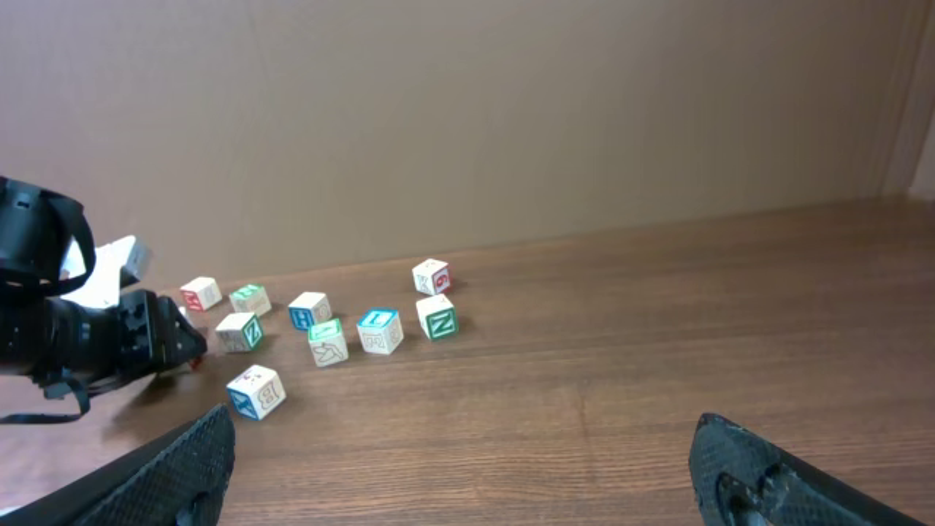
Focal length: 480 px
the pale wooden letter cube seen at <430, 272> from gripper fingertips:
431 millimetres
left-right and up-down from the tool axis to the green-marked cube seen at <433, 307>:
31 millimetres left and 157 millimetres down
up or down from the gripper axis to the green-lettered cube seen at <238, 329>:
down
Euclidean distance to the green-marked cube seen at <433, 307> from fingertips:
360 millimetres
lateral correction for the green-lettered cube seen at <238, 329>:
left
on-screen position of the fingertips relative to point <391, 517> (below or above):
above
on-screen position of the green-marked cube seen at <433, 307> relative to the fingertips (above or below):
above
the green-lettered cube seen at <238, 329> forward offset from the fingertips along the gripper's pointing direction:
328 millimetres
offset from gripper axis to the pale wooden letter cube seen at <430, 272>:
39 millimetres left and 157 millimetres down
